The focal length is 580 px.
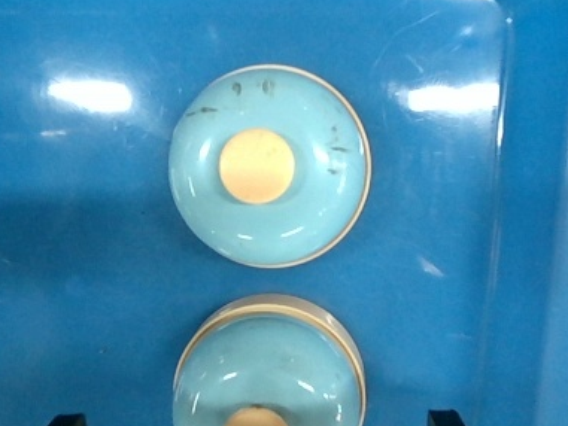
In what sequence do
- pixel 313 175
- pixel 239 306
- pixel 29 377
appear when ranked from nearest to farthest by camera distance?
pixel 313 175
pixel 239 306
pixel 29 377

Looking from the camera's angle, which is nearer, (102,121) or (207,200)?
(207,200)

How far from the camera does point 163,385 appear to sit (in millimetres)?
205

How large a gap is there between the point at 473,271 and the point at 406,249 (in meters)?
0.023

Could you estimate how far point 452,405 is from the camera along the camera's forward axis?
19.5cm

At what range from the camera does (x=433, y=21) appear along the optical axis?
0.185 metres

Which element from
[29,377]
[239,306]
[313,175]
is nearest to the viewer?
[313,175]

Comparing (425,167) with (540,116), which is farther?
(425,167)

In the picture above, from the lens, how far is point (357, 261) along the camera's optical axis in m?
0.194

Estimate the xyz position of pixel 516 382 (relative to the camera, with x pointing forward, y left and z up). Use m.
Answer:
(0.174, -0.071, -0.052)

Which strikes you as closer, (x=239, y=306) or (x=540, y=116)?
(x=540, y=116)

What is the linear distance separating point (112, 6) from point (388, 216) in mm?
116

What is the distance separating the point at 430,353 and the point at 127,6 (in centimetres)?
15.5

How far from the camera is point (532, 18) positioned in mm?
173

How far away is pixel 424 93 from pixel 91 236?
4.84 inches

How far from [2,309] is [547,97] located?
19.5cm

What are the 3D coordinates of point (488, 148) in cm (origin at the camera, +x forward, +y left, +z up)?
(18.7, -6.7, 2.1)

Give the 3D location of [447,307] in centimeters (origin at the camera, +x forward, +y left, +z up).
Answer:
(19.2, -5.5, -3.2)

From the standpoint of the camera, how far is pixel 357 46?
0.188m

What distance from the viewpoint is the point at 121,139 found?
0.198 metres

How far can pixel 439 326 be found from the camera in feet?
0.634

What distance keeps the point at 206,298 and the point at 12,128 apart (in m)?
0.090

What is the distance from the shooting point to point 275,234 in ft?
0.531
